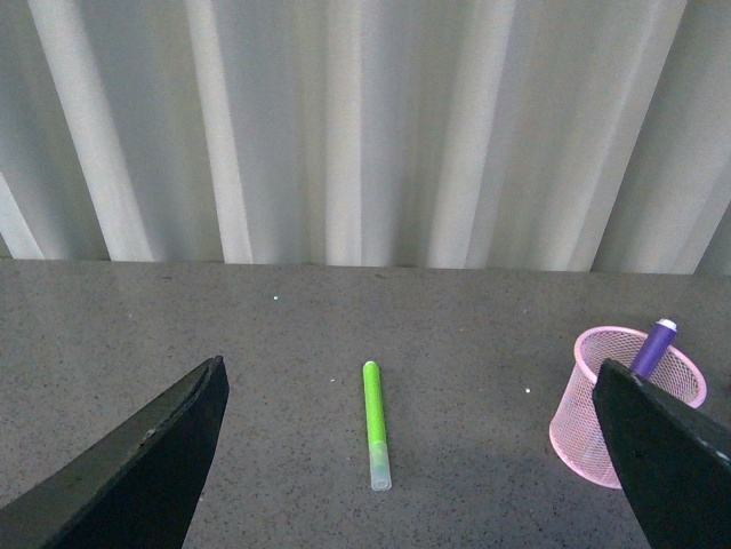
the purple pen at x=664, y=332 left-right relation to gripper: right
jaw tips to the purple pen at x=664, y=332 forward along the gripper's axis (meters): 0.210
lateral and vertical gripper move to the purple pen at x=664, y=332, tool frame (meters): right 0.227, then down 0.143
